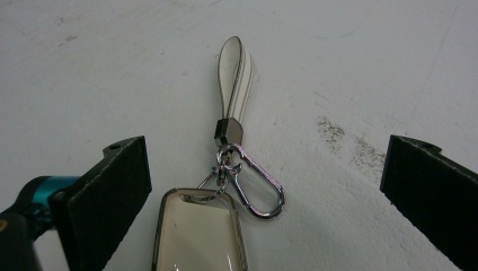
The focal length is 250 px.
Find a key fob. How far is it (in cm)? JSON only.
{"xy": [200, 243], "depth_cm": 10.9}
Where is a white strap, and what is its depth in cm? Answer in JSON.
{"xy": [236, 64], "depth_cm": 16.9}
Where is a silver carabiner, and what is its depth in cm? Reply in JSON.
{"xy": [231, 169], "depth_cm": 12.8}
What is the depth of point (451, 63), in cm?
20.7
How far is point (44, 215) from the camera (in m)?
0.062
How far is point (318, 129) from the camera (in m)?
0.162
